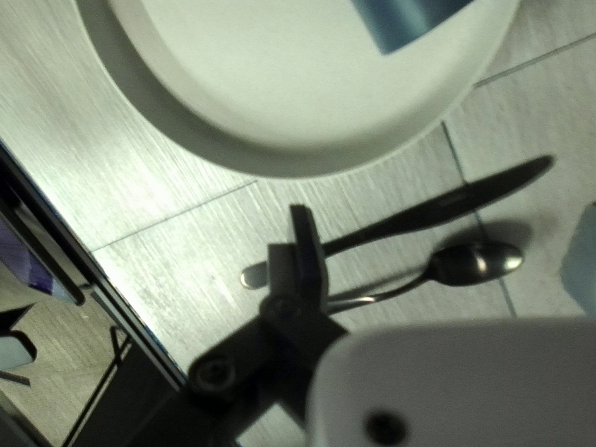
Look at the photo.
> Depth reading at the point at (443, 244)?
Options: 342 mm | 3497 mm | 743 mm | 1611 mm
342 mm
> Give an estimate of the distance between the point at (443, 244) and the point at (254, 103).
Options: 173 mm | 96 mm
173 mm
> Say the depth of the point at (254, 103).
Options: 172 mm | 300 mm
300 mm
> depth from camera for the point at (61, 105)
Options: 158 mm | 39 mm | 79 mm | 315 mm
315 mm
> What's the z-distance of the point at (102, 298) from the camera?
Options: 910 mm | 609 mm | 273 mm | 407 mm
407 mm
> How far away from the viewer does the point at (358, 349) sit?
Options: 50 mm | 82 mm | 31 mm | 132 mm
82 mm
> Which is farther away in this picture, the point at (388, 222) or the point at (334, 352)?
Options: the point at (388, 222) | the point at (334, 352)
the point at (388, 222)
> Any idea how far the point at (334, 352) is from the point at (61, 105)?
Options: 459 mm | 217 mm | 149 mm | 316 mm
316 mm
